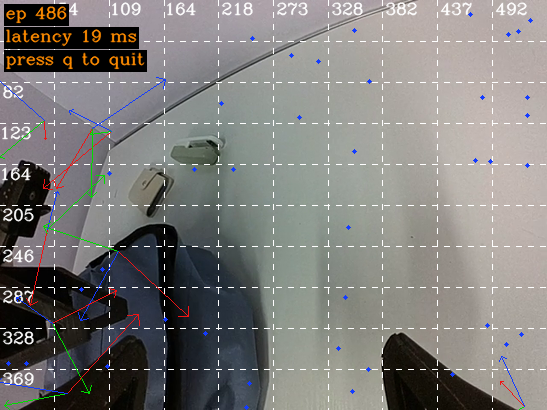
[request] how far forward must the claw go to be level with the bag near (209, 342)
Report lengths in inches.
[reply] 3.3 inches
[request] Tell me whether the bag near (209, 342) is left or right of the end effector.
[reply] left
